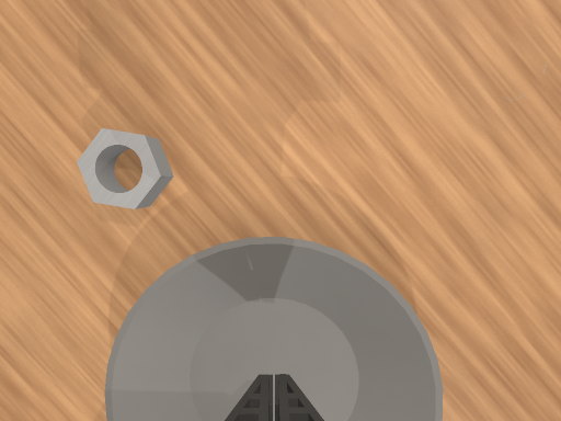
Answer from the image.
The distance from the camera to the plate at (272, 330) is 17.2cm.
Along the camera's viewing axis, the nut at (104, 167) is 16.3cm out.
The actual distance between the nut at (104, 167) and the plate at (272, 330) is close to 10.8cm.
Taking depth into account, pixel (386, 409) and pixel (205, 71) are 17.7cm apart.
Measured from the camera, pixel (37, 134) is 17.2cm away.
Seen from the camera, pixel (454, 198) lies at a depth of 16.8cm.
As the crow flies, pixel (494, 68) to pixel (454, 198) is 6.1cm.
